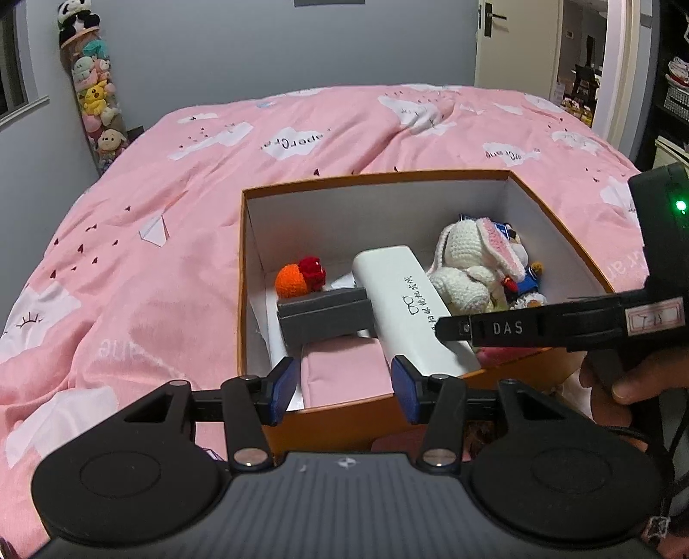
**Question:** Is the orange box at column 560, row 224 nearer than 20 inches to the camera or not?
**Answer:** Yes.

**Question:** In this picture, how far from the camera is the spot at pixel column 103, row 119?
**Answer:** ~132.5 centimetres.

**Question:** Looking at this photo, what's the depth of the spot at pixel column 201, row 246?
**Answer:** ~34.2 centimetres.

